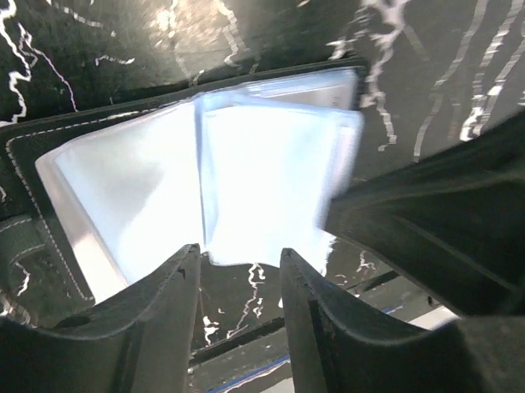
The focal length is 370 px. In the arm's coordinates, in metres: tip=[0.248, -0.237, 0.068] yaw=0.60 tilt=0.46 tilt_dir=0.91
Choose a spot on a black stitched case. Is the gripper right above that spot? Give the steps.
Black stitched case: at (27, 241)
Where the gripper would land: (196, 185)
Gap right in the image ≈ -0.079 m
Gap up in the image ≈ -0.005 m
Image right, in the arm's axes = (cos(yaw), sin(yaw)) = (cos(0.60), sin(0.60)) = (0.825, 0.565)
Image up, in the arm's axes = (-sin(yaw), cos(yaw)) = (-0.565, 0.825)
Move = gap right × image right + gap up × image up = -0.079 × (0.825, 0.565) + (-0.005) × (-0.565, 0.825) = (-0.062, -0.049) m
New position = tip + move = (0.248, -0.237) + (-0.062, -0.049) = (0.186, -0.286) m
Distance to move = √((-0.062)² + (-0.049)²) = 0.079 m
Lined up (within 0.02 m)? 0.079 ≥ 0.02, so no
